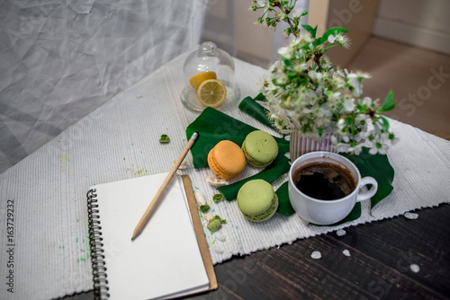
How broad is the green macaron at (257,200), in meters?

0.048m

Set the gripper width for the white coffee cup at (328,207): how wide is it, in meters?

0.088m

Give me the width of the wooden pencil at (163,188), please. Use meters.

0.006m

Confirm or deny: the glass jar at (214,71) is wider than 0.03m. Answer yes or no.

yes

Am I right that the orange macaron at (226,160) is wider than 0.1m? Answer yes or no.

no

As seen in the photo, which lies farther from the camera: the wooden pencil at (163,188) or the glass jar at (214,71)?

the glass jar

